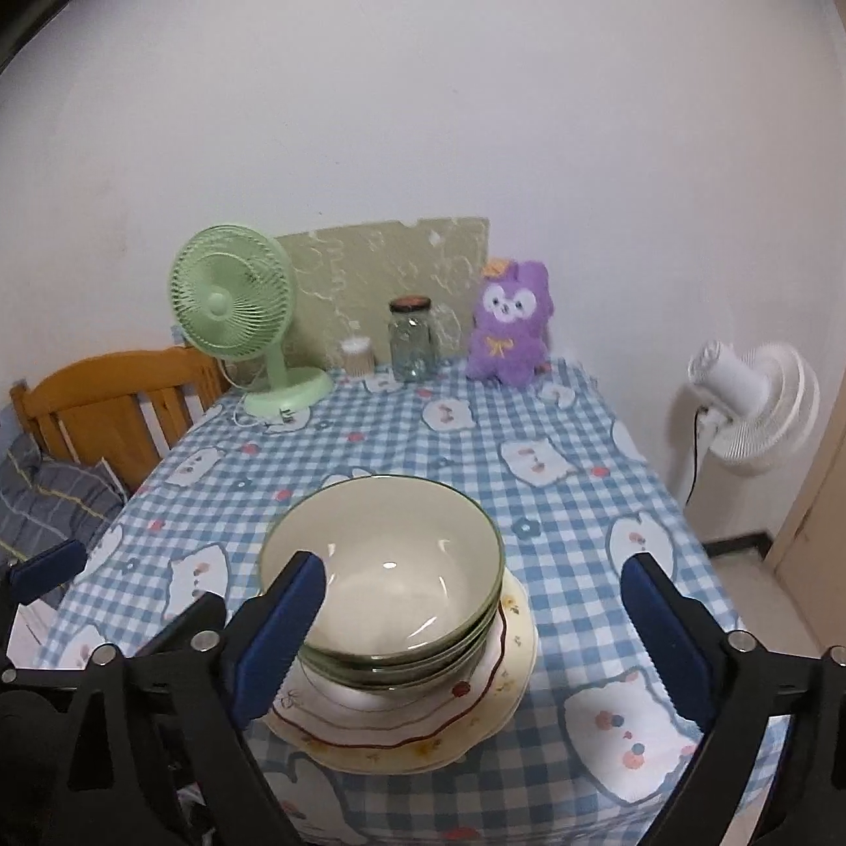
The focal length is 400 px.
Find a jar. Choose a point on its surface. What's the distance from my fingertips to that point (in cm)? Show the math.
Where the fingertips would meet: pixel (475, 558), depth ≈ 12.9 cm
Jar: pixel (411, 336), depth ≈ 63.3 cm
Forward = object depth − fingertip depth = 63.3 − 12.9 = 50.4 cm
Right of the fingertips ≈ -9.9 cm
Down from the fingertips ≈ -21.8 cm
Distance = √(forward² + right² + down²) = √(50.4² + (-9.9)² + (-21.8)²) = 55.8 cm
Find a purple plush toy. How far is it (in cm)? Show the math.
Location: (513, 310)
Opposite edges: (474, 316), (546, 327)
Apparent size = √((546 − 474)² + (327 − 316)²) = 73 px
Real size ≈ 12.2 cm
Depth = focal length × real size / apparent size = 400 × 12.2 / 73 = 66.8 cm
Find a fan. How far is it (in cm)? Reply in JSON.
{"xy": [231, 286], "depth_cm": 44.4}
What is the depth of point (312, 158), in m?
0.53
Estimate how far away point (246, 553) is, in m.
0.35
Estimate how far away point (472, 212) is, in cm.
62.2
